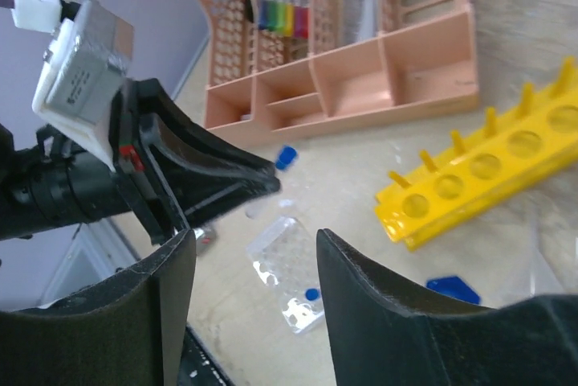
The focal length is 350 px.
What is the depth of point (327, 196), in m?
0.461
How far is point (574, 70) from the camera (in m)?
0.330
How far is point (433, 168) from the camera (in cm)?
36.9
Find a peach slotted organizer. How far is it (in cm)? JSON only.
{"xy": [296, 88], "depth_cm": 47.7}
